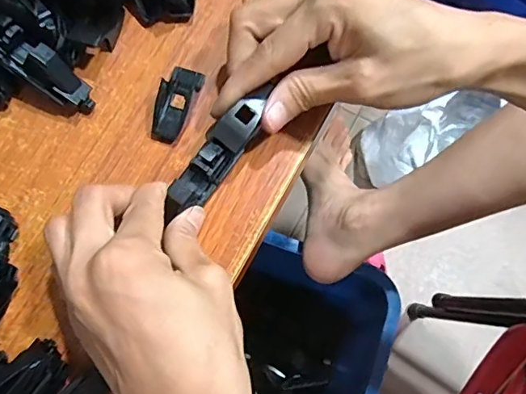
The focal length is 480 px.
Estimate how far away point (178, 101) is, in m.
0.255
